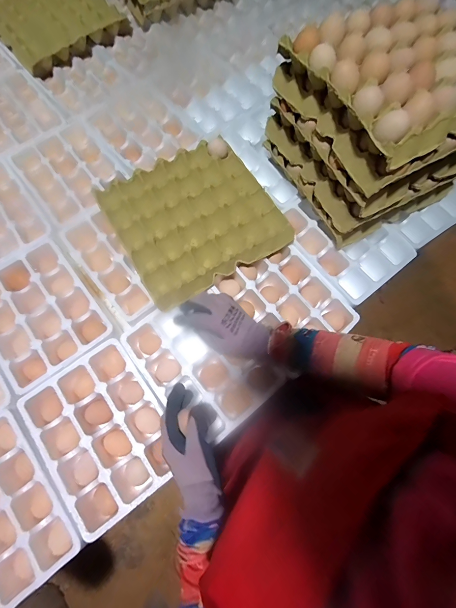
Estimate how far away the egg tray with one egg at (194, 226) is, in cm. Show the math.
Edges: (127, 254), (258, 182)
Actual size ≈ 28.3 cm
Size in pixels = √((258 - 127)² + (254 - 182)²) = 149 px
Focal length ≈ 290 px
Distance from the camera = focal length × actual size / size in pixels = 290 × 28.3 / 149 = 55.1 cm
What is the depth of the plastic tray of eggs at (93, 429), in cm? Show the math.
Edges: (66, 367), (139, 504)
Actual size ≈ 25.5 cm
Size in pixels = √((139 - 66)² + (504 - 367)²) = 155 px
Distance from the camera = focal length × actual size / size in pixels = 290 × 25.5 / 155 = 47.7 cm
